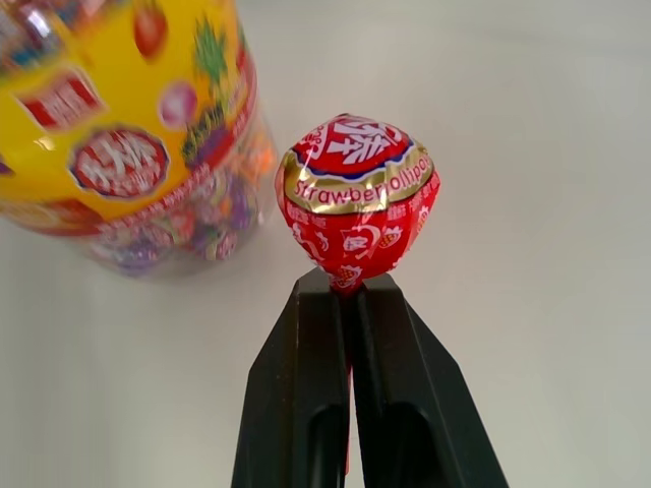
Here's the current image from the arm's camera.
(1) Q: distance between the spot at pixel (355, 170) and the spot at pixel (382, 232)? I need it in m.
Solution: 0.012 m
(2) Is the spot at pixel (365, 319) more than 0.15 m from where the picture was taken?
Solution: no
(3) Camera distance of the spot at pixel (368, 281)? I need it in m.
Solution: 0.079 m
